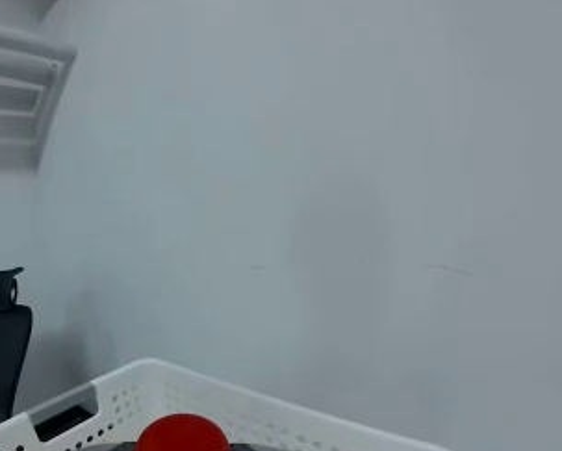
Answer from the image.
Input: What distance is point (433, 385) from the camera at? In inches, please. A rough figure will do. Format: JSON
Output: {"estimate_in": 22}
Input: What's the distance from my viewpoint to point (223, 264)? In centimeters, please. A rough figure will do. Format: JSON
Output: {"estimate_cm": 75}
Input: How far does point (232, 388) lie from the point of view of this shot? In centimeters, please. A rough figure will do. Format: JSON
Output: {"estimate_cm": 24}
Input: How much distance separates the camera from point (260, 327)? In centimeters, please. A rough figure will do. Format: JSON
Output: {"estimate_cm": 72}
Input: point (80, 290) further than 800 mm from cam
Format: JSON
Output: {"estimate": true}
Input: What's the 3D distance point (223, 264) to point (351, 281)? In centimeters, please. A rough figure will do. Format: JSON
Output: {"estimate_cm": 33}
